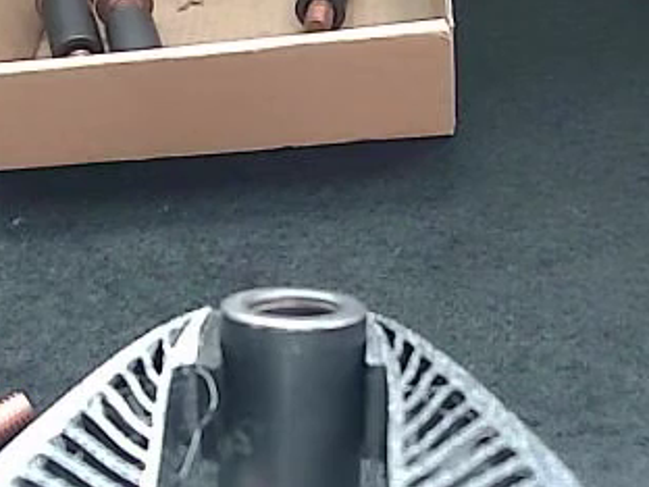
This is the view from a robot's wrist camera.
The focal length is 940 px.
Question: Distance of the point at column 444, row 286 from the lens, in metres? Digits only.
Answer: 0.271

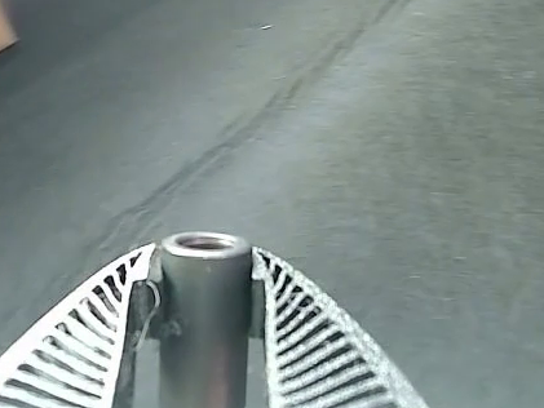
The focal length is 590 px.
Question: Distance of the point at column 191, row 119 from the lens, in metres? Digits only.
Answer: 0.322

